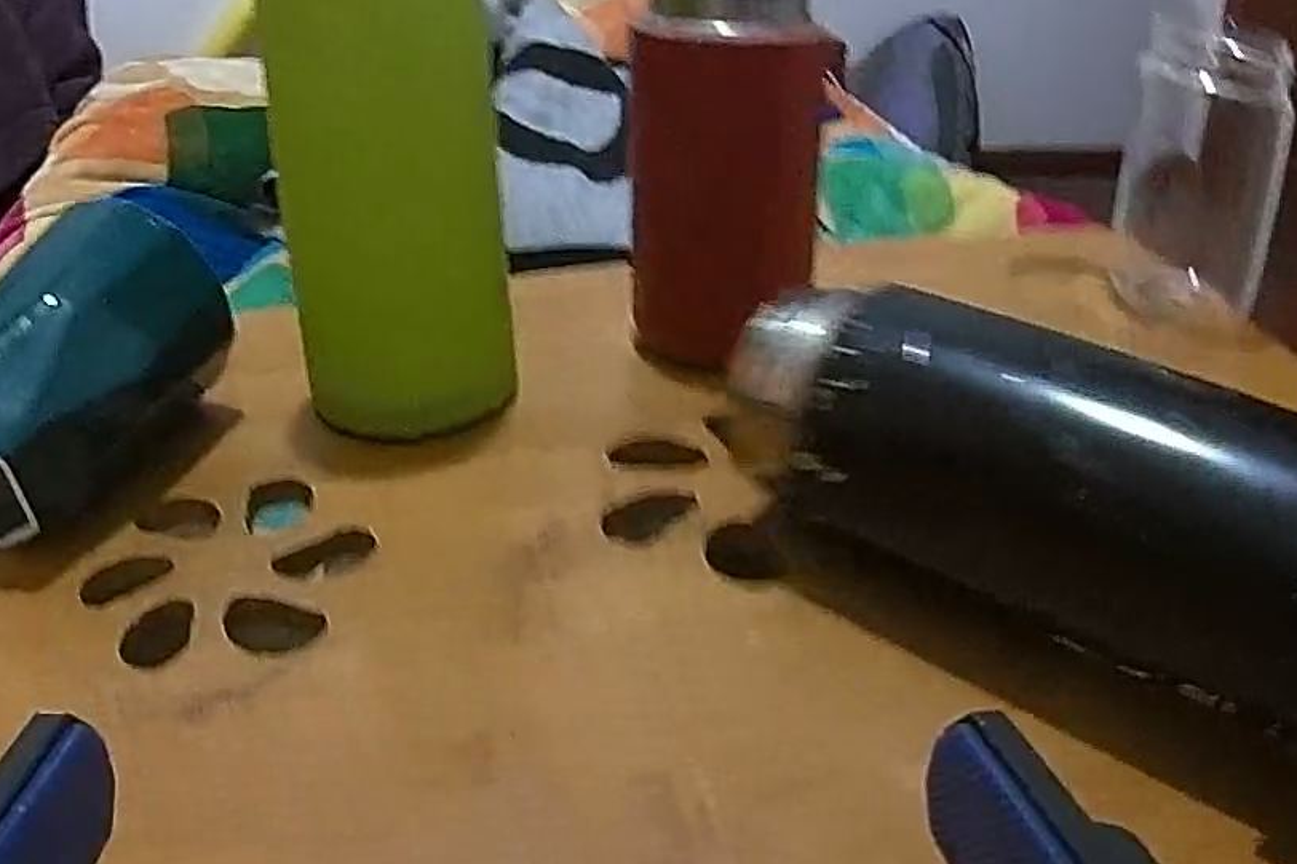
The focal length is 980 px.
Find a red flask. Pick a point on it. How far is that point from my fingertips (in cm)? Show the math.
Where the fingertips would meet: pixel (523, 700), depth ≈ 13.1 cm
Red flask: pixel (724, 163), depth ≈ 27.3 cm
Ahead = object depth - fingertip depth = 27.3 - 13.1 = 14.2 cm
Right of the fingertips ≈ 5.8 cm
Down from the fingertips ≈ -11.6 cm
Distance = √(ahead² + right² + down²) = √(14.2² + 5.8² + (-11.6)²) = 19.2 cm
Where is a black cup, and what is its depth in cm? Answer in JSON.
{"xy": [1163, 499], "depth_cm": 15.5}
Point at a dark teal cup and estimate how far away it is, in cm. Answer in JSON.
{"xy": [77, 387], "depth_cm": 24.0}
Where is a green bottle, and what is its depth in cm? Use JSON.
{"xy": [384, 131], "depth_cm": 24.2}
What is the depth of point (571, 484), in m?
0.265
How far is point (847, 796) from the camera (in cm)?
17.3
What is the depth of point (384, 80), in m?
0.235
